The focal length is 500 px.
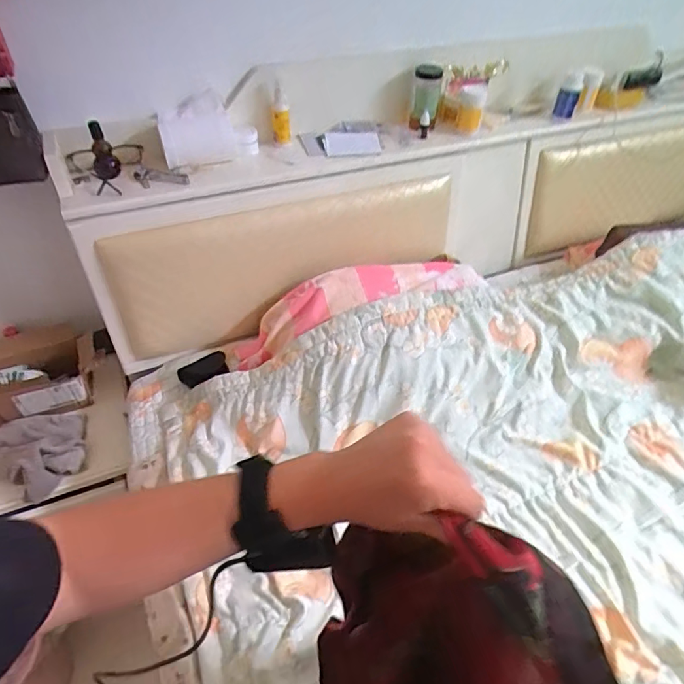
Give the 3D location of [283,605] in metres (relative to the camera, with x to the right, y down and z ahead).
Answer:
(-0.083, 0.371, 0.701)

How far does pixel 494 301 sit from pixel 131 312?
28.88 inches

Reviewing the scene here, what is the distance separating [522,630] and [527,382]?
73.7 cm

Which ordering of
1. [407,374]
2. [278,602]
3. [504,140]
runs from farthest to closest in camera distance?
[504,140] > [407,374] > [278,602]

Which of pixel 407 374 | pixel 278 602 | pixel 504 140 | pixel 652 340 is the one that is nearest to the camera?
pixel 278 602

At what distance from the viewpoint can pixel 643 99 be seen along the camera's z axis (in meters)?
1.231

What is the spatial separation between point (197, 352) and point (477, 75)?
2.946ft

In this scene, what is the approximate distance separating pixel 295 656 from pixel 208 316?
2.029 ft

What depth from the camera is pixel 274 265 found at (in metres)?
1.001

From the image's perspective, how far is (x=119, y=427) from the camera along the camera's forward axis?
112.0cm

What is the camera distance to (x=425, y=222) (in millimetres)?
1095

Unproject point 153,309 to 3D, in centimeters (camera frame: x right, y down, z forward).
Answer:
(-36.9, -6.3, 97.1)

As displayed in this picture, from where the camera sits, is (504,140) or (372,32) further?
(504,140)

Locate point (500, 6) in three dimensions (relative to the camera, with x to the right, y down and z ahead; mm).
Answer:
(378, -798, 1184)

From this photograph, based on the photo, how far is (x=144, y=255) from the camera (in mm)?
904

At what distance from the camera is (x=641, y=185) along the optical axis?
131.5cm

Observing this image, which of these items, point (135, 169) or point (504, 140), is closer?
point (135, 169)

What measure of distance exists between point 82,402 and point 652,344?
3.906 feet

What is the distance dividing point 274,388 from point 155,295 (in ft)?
0.979

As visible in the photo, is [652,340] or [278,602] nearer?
[278,602]

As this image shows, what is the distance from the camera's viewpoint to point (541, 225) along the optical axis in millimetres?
1255

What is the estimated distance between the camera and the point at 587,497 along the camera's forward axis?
829 mm

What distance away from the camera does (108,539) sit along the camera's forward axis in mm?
334
